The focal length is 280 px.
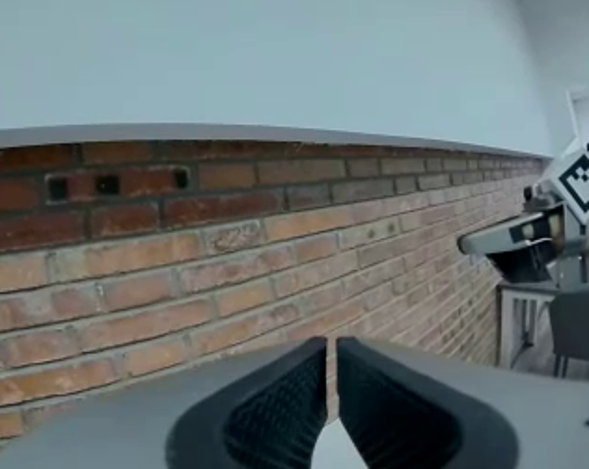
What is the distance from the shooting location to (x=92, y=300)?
0.401 metres

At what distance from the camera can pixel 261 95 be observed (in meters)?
0.386

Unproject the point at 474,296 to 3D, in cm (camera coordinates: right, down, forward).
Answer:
(79.4, 29.6, 111.1)

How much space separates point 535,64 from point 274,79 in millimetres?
2926

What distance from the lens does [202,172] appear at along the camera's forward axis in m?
0.489

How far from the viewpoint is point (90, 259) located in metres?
0.398

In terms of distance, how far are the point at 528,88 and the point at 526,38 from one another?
2.805 ft

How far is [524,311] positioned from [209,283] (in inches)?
88.84

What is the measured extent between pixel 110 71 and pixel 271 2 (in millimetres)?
285

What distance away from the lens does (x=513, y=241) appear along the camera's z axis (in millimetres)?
269

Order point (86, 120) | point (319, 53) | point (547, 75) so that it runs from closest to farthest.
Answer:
point (86, 120)
point (319, 53)
point (547, 75)

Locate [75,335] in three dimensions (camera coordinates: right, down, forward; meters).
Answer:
(-0.346, 0.166, 0.385)

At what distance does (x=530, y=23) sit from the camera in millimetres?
1757

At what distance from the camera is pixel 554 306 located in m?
0.983

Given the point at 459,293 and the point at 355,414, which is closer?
the point at 355,414

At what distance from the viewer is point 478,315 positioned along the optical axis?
3.756 ft

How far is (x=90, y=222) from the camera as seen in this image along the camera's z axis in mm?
396

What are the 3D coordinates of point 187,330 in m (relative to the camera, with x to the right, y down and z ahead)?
(-0.190, 0.172, 0.484)

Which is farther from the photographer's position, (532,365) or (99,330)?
(532,365)

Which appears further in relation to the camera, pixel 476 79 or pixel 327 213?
pixel 476 79

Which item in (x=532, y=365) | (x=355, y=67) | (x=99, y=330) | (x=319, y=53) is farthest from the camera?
(x=532, y=365)

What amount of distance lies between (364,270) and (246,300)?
1.066 ft

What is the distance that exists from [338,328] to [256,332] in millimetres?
219
